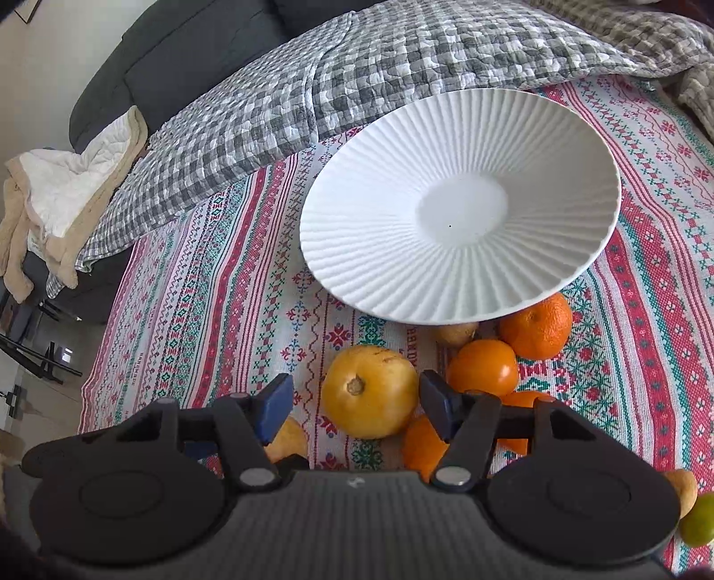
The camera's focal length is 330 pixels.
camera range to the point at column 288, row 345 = 23 cm
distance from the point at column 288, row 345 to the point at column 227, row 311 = 9 cm
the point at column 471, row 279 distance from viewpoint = 17 cm
